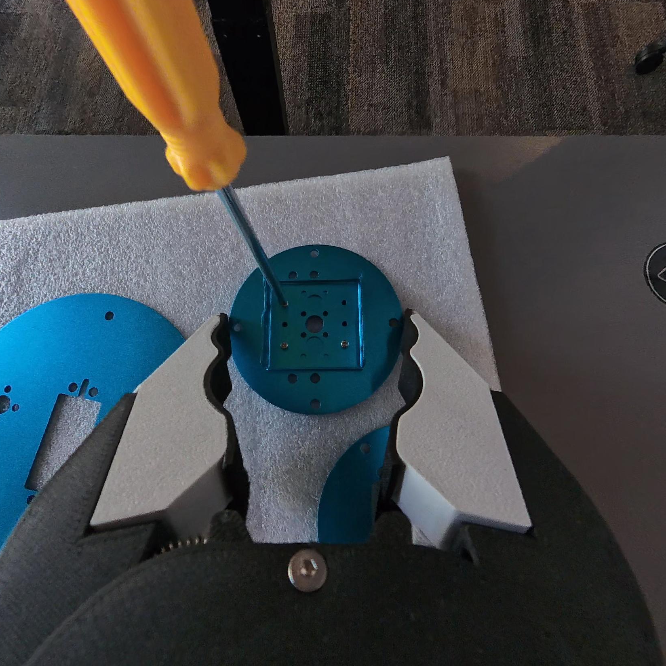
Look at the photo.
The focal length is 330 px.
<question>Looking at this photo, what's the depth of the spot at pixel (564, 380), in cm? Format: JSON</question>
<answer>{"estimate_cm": 14.8}</answer>
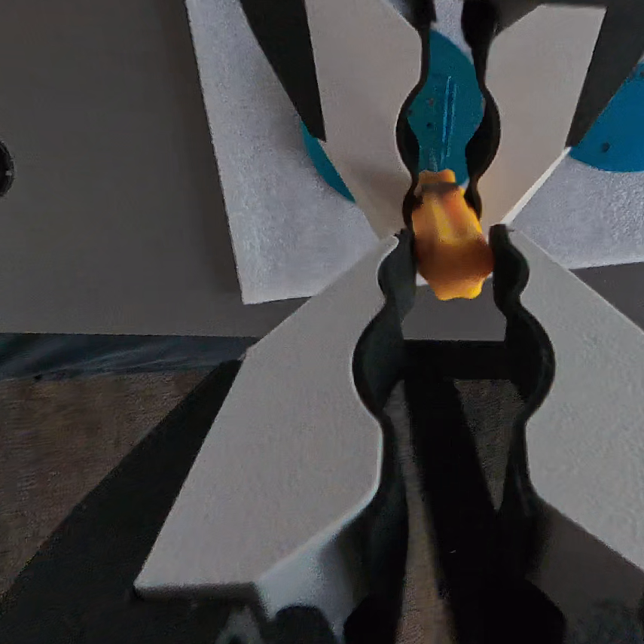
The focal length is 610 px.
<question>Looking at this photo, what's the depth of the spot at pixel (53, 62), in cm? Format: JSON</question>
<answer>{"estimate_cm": 25.9}</answer>
